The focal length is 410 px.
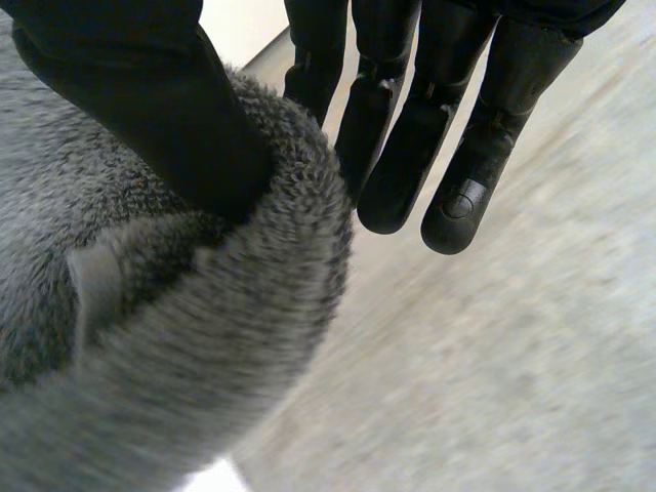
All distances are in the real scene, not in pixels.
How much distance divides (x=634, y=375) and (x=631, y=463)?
0.102 metres

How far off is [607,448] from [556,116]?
0.475 metres

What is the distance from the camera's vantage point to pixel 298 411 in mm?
608

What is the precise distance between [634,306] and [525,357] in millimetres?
154

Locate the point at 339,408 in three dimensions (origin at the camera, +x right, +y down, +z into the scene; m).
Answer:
(0.023, 0.244, 0.592)

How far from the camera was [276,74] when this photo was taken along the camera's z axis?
832 mm

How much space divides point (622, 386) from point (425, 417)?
248mm

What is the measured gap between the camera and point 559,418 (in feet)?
1.674

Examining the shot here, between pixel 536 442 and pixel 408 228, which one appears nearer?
pixel 536 442

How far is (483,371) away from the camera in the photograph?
1.813 feet

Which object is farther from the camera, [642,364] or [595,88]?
[595,88]

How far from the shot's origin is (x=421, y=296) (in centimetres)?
60.8

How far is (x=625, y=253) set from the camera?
54.6cm

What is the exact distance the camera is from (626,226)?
1.826ft

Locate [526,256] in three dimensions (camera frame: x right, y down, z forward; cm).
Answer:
(29.3, 2.1, 58.3)

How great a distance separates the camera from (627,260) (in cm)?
54.3

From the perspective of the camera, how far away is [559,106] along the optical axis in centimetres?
63.8

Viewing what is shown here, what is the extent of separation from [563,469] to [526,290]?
0.226 metres

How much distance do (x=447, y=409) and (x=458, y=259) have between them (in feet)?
0.702

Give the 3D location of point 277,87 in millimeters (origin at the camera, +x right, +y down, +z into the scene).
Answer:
(-96, -317, 823)

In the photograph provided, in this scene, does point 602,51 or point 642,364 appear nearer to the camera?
point 642,364
